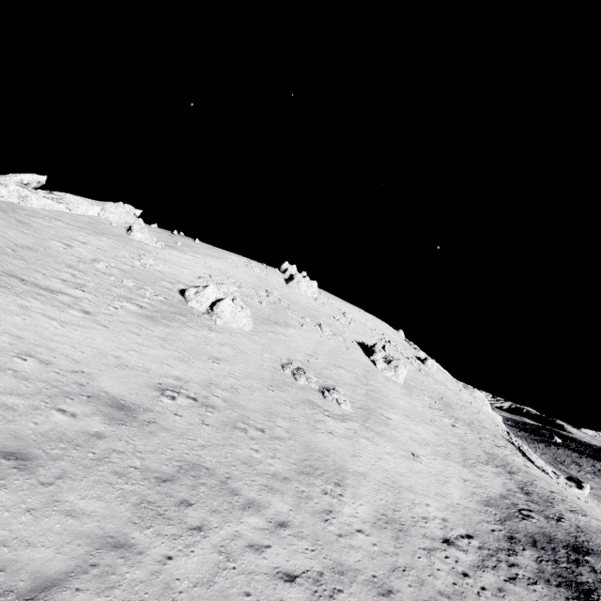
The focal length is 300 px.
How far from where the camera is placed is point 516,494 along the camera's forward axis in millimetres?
24609

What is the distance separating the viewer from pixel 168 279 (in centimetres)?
3259

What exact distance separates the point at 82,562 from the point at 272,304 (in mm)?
34817

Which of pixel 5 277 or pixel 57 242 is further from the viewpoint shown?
pixel 57 242

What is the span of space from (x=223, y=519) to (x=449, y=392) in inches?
2125

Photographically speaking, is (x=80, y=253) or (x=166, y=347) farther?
(x=80, y=253)

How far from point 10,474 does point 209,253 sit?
1739 inches

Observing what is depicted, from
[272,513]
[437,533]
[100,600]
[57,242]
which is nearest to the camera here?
[100,600]

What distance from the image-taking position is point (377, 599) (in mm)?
10320

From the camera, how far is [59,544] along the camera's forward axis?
767 cm

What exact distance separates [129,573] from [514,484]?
31.1 m

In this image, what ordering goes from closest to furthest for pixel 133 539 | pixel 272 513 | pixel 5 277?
pixel 133 539 < pixel 272 513 < pixel 5 277

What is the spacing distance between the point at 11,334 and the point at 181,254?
3072 centimetres

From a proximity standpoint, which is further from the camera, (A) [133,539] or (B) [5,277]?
(B) [5,277]

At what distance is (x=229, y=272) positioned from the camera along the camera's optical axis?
45.5 m

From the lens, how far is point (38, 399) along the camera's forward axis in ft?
37.6

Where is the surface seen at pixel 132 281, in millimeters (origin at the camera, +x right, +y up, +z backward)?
(-15549, 1786, -27875)

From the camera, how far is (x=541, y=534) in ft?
64.6

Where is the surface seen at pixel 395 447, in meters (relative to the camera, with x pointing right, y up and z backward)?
(7.37, -11.36, -23.23)

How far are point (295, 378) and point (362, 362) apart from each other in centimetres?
1679

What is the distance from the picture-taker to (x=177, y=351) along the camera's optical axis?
2011 cm

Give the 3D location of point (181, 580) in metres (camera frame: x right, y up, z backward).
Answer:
(-3.22, -7.59, -8.13)

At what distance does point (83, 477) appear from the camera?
954 centimetres
